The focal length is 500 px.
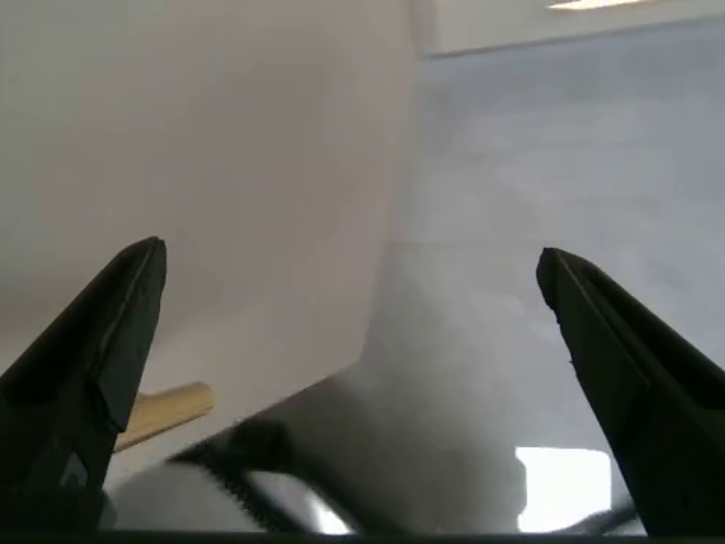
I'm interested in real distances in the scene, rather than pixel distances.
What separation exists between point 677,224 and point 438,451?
425 millimetres

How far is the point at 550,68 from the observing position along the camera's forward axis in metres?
0.699

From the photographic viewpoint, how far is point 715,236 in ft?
2.145

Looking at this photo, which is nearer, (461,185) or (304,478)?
(304,478)

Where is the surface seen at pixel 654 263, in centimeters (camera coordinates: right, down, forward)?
(37.3, -1.1, 66.4)

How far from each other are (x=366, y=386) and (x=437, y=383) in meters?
0.098

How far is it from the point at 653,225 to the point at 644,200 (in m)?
0.035

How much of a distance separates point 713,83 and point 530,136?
225 millimetres

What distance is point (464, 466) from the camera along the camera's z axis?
0.684m

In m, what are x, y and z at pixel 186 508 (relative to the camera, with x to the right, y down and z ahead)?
(-0.181, 0.243, 0.495)

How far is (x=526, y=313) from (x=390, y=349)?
18.7cm

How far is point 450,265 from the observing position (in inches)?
27.34

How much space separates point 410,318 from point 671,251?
0.340 metres

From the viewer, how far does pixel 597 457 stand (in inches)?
25.81

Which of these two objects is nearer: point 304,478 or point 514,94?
point 304,478

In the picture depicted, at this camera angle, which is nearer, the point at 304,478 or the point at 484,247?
the point at 304,478

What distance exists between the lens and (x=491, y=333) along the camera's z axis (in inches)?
26.76

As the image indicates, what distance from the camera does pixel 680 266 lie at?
0.660 meters

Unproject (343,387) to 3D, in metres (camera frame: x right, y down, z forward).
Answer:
(-0.028, 0.165, 0.711)

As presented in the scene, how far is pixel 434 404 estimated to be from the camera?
68.8 cm

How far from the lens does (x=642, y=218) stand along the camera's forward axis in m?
0.665
